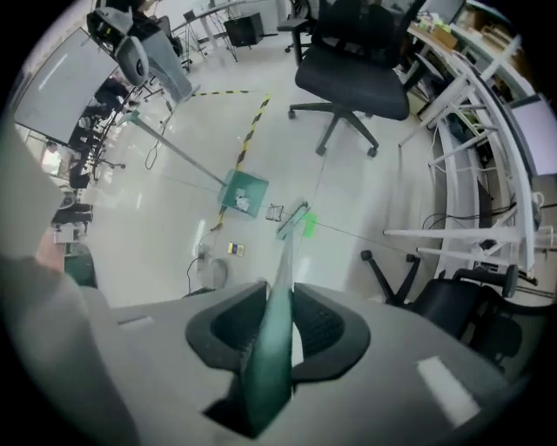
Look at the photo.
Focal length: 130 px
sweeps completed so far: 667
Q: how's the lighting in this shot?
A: bright, a bit washed out
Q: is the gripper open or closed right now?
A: it looks closed around a long green handle.
Q: how far apart the dustpan at column 244, row 193 and pixel column 323, row 165
A: Approx. 535 mm.
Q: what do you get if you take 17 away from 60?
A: 60 minus 17 is 43.
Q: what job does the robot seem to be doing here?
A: sweeping up the floor
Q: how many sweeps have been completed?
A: 667 sweeps
Q: Determine whether pixel column 235, row 265 is positioned at a distance of less than 570 mm from the camera. Answer yes or no.
A: No.
